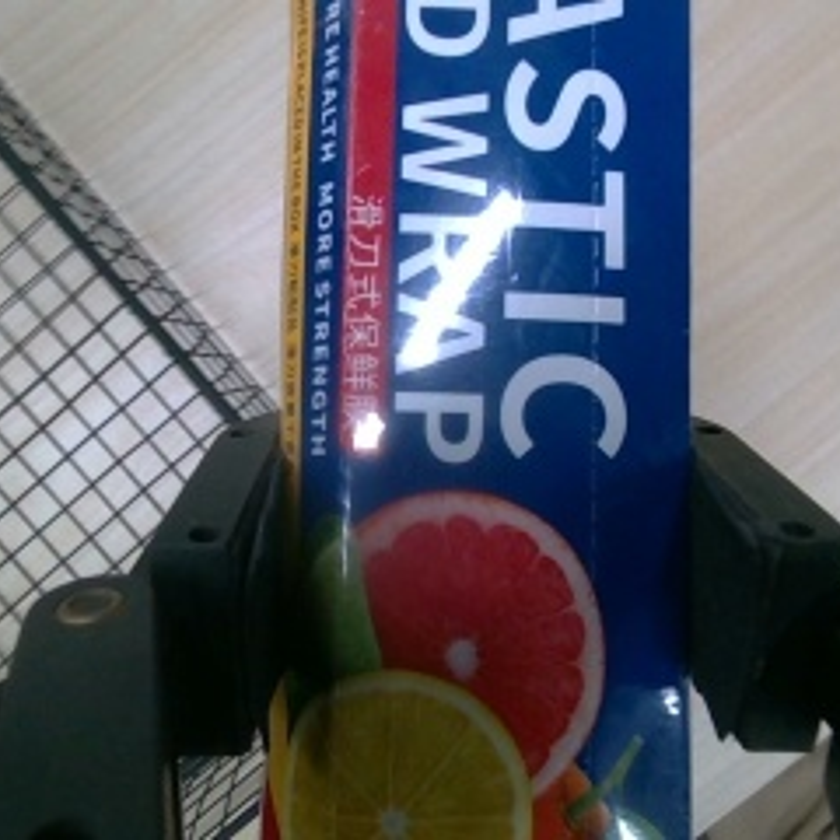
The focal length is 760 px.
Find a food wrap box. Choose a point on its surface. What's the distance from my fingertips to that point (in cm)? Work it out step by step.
Where the fingertips would meet: at (460, 470), depth: about 11.4 cm
Food wrap box: at (474, 719), depth: about 8.3 cm
Forward = object depth - fingertip depth = 8.3 - 11.4 = -3.1 cm
Right of the fingertips: about -0.1 cm
Down from the fingertips: about 2.5 cm
Distance = sqrt(forward^2 + right^2 + down^2) = sqrt((-3.1)^2 + (-0.1)^2 + 2.5^2) = 4.0 cm
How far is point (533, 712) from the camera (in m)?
0.083
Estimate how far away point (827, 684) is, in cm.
7.3
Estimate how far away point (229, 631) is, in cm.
7.3
